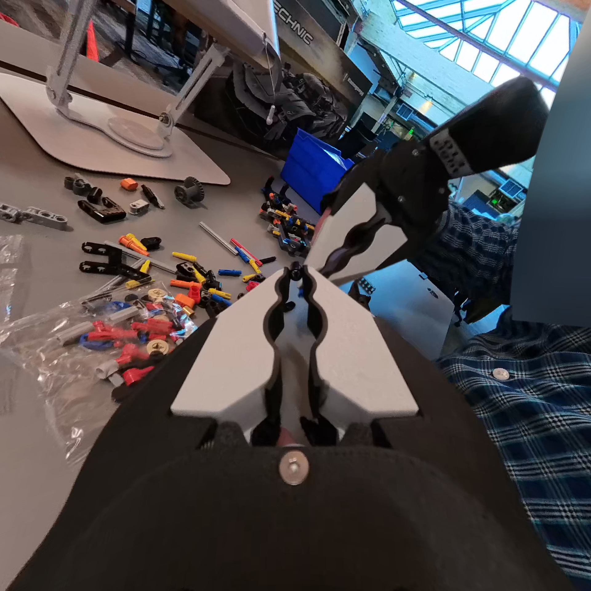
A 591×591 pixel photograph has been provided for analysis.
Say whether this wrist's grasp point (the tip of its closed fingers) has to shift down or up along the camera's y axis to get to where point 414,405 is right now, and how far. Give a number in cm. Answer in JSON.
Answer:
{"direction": "down", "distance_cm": 4.4}

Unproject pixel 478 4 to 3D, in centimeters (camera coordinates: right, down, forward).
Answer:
(334.5, -530.5, 452.5)

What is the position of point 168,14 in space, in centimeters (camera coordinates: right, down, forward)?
(-171.0, -377.7, 333.0)

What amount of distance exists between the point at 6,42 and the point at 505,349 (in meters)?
0.689

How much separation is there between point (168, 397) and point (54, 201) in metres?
0.230

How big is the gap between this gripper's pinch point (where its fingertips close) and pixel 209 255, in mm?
140

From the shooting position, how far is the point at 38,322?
0.445ft

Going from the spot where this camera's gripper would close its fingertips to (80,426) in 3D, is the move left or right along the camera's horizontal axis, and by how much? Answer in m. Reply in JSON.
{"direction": "left", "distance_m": 0.104}

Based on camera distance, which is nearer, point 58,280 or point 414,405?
point 414,405

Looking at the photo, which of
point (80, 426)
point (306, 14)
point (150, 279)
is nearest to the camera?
point (80, 426)

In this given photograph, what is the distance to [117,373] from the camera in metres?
0.140

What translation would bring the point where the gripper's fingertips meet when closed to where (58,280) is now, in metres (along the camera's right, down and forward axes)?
(-0.152, 0.006, 0.008)

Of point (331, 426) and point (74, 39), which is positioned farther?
point (74, 39)

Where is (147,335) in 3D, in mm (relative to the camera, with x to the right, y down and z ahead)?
(-97, 26, 162)

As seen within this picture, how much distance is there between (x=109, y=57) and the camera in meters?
2.758

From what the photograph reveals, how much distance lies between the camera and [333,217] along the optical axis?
201mm

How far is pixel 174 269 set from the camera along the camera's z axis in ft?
0.700

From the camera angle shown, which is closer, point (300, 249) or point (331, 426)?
point (331, 426)

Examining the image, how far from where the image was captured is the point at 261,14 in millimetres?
312

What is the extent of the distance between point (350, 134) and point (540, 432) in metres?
2.528

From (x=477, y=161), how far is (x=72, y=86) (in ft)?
1.627

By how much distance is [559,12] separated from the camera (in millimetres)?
2697

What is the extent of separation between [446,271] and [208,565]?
413 millimetres

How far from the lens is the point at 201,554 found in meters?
0.039

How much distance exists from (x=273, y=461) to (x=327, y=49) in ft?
2.477

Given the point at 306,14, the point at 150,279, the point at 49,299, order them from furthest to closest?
1. the point at 306,14
2. the point at 150,279
3. the point at 49,299

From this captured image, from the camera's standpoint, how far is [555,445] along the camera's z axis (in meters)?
0.153
